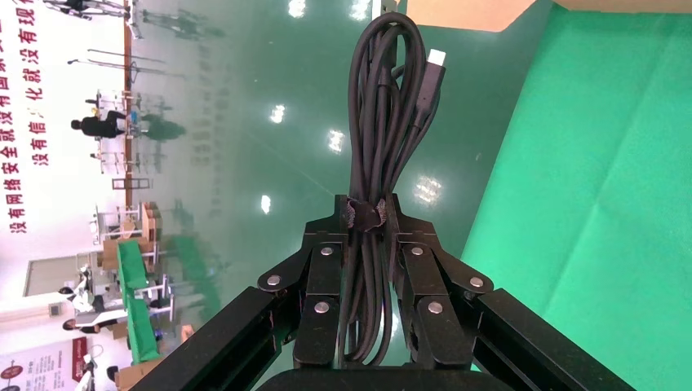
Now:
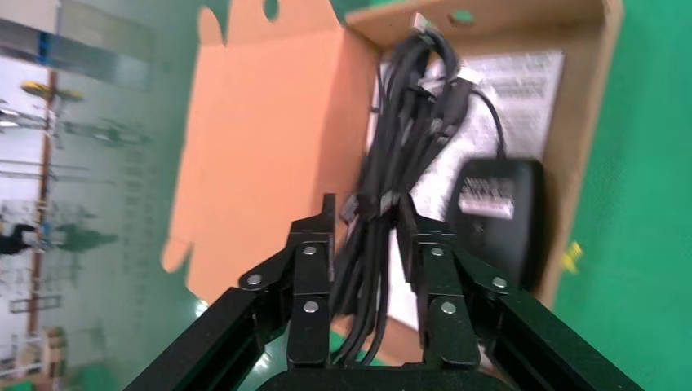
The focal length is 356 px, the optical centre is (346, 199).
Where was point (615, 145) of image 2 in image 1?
out of view
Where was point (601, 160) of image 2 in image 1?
out of view
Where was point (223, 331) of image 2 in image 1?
on the gripper
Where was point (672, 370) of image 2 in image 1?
out of view
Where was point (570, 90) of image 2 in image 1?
out of view
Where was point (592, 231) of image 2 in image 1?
out of view
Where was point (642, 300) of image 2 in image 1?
out of view
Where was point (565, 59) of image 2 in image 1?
out of view
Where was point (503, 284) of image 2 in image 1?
on the gripper
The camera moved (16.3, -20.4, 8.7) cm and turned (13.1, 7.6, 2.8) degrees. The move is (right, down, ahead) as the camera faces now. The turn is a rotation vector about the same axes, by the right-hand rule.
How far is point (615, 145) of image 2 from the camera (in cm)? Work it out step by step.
In image 1: out of view, so can't triangulate
Estimated depth ≈ 19.4 cm
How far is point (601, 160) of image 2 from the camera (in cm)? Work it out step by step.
In image 1: out of view, so can't triangulate
Estimated depth ≈ 19.7 cm
